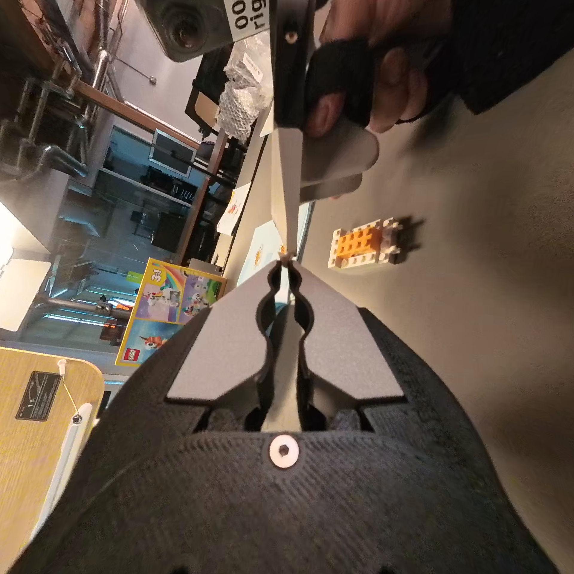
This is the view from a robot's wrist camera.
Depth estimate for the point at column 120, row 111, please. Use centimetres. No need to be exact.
401 cm.
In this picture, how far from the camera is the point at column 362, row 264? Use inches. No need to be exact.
7 in.
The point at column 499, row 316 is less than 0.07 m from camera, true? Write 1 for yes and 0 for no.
0
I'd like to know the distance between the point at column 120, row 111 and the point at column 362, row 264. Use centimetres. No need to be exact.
558 cm.
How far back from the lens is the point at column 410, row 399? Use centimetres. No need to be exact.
6 cm.
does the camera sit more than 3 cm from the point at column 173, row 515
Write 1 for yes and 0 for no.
1
